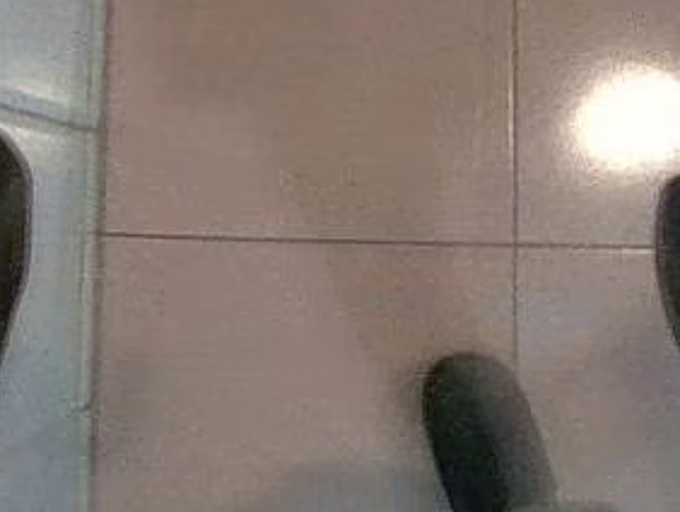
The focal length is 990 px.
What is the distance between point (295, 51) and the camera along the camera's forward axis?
0.664m

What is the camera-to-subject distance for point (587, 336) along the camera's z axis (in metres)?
0.656

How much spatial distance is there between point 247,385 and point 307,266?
0.089 meters

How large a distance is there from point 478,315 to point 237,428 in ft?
0.587

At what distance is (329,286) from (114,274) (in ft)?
0.486

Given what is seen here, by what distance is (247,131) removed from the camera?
66.9 cm

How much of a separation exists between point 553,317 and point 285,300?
0.581 ft

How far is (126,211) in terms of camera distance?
0.676 metres

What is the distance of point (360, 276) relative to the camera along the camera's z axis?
2.210ft

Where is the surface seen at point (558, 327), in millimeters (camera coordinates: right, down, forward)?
(141, 45, 658)

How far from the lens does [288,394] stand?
67.8cm

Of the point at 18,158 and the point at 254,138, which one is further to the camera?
the point at 254,138

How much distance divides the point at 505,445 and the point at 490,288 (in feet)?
0.331

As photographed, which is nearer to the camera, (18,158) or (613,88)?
(18,158)

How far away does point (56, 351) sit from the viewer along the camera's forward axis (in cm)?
65.8

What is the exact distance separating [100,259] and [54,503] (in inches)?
6.39

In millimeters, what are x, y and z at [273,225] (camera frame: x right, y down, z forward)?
(-46, -21, 673)

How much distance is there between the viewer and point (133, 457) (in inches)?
26.92

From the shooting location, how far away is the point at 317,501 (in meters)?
0.681

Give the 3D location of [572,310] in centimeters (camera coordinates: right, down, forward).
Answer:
(15.1, 3.4, 65.7)
